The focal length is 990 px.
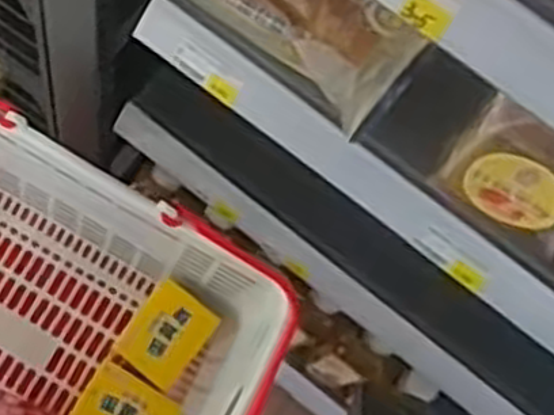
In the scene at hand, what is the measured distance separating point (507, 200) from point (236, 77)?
0.214 metres

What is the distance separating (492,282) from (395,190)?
0.323 feet

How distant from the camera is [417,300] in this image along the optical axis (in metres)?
1.181

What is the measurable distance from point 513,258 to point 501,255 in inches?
1.49

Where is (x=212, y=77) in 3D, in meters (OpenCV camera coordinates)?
(-0.051, -0.101, 0.775)

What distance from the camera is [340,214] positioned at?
117.7 cm

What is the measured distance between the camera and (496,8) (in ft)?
1.781

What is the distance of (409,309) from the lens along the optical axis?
1.183 m

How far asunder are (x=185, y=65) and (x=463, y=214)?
234 mm

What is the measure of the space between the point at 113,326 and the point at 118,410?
13.0 centimetres

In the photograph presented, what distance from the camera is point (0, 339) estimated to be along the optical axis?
97.6 cm

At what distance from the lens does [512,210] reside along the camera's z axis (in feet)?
2.406

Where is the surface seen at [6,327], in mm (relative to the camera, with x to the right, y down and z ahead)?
(-274, 123, 978)

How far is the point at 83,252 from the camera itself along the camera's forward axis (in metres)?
0.984

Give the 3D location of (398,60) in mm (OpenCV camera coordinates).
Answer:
(83, -104, 732)

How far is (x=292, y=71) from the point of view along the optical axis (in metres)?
0.741

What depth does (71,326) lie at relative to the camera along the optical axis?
38.90 inches
